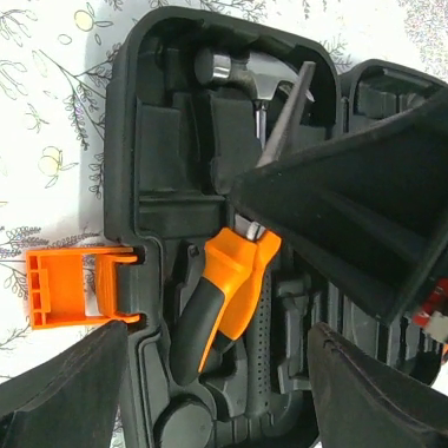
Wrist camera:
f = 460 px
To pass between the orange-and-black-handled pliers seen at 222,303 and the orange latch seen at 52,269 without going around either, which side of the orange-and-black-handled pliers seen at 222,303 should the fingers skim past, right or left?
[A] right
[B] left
B

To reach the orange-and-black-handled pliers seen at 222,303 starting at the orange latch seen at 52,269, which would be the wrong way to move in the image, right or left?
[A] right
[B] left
B

